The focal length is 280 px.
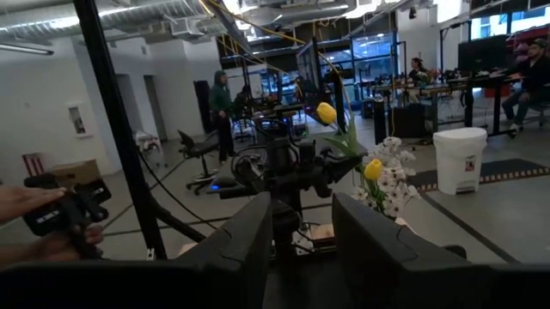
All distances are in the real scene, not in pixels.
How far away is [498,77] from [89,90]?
6571mm

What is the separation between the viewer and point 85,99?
494.8 cm

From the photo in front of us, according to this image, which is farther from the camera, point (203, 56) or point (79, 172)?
point (203, 56)

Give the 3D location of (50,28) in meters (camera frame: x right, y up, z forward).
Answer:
(-3.556, 1.988, 4.315)

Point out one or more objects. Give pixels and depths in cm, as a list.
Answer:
- yellow tulip [326, 111]: 68.0 cm

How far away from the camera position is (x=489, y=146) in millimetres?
3899

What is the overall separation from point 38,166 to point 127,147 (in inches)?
230.36

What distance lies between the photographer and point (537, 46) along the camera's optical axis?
3.899 m

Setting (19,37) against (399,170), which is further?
(19,37)

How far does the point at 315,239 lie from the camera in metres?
0.860

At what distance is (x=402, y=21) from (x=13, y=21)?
652.3 cm

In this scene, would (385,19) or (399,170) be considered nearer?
(399,170)

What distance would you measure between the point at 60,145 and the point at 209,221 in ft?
12.851

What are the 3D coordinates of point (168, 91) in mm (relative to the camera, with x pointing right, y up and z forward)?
(-2350, 1393, 6018)

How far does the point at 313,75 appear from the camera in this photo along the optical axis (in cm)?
127.8

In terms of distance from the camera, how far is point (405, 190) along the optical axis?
554 mm

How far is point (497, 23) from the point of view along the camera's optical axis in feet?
16.270

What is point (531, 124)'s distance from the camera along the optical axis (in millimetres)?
4538
